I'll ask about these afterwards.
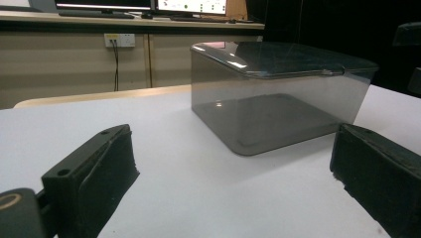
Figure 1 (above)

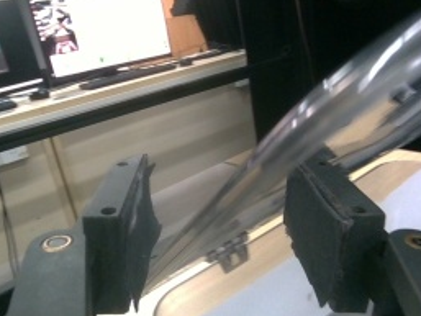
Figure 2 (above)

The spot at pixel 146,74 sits 155 cm from the camera.
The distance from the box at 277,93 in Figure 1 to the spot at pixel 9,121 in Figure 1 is 35 cm.
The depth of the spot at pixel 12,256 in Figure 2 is 120 cm.
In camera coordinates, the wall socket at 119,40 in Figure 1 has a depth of 128 cm.
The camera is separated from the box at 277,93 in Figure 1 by 23 cm.
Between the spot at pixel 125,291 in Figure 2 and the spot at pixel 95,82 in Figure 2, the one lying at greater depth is the spot at pixel 95,82 in Figure 2.
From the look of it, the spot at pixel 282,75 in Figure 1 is 22 cm from the camera.
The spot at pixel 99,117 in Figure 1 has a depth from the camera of 32 cm.
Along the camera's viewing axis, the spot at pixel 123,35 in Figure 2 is 162 cm out.
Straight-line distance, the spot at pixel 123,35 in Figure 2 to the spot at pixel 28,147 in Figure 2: 73 cm.
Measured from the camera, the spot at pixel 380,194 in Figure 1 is 7 cm away.
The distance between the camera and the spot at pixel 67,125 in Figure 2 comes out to 91 cm.
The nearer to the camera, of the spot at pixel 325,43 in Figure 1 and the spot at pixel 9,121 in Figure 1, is the spot at pixel 9,121 in Figure 1.
